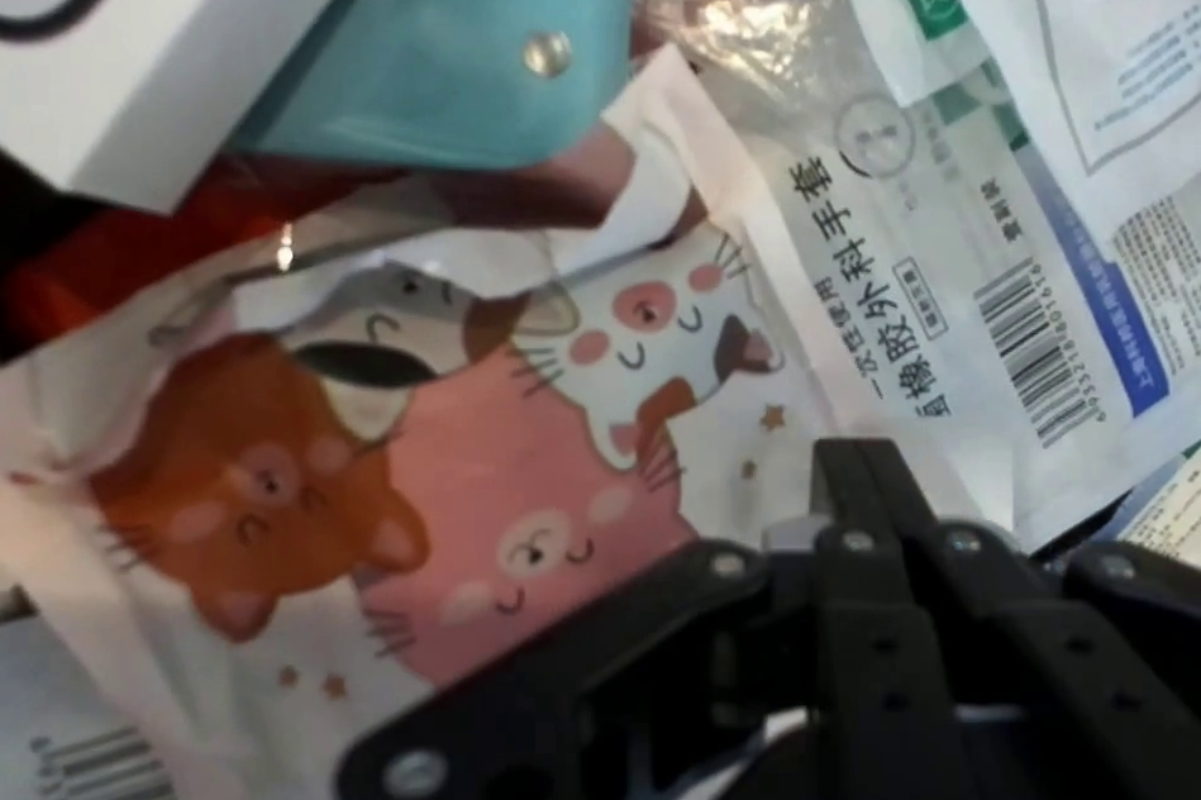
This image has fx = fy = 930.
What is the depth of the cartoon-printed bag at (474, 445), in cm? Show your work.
Physical size ≈ 13.5 cm
Edges: (76, 655), (800, 275)
Apparent size = sqrt((800 - 76)^2 + (655 - 275)^2) = 818 px
Depth = focal length * physical size / apparent size = 930 * 13.5 / 818 = 15.3 cm
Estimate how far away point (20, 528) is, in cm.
14.0
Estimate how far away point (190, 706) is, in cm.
15.0
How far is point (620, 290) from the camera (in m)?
0.16
